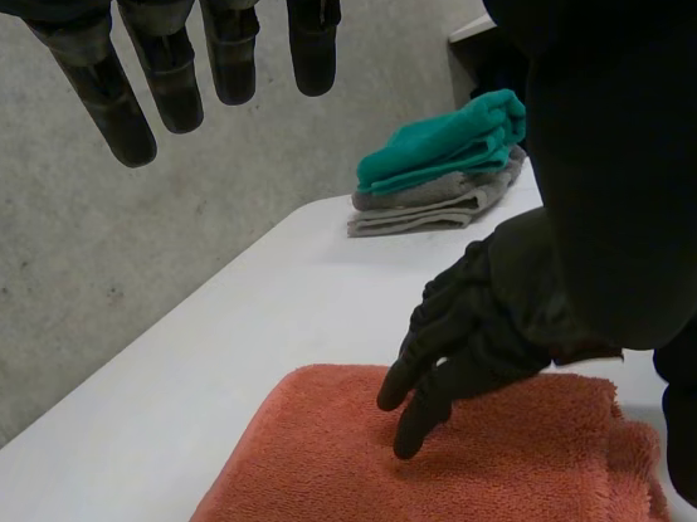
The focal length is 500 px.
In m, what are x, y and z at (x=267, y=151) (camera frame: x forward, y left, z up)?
(0.952, 0.157, 0.211)

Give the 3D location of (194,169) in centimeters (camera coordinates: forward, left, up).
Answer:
(80.9, 25.5, 15.2)

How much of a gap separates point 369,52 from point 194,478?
45.00 inches

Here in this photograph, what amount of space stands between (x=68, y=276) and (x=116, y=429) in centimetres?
25.1

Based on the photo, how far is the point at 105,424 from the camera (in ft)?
1.660

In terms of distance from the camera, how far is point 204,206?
32.30 inches

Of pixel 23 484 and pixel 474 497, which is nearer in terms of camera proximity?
pixel 474 497

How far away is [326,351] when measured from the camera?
47.1 cm

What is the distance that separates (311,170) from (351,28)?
0.412 metres

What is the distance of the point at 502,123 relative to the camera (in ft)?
1.926

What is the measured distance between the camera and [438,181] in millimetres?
616

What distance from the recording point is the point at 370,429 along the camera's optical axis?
313 millimetres

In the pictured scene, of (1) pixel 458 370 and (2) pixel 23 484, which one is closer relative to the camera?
(1) pixel 458 370

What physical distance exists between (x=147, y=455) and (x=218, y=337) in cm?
18.5

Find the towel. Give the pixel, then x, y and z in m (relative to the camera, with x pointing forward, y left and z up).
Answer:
(340, 494), at (0.274, 0.005, -0.132)

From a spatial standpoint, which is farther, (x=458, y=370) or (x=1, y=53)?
(x=1, y=53)

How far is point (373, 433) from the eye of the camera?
1.014 feet

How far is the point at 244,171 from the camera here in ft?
2.953
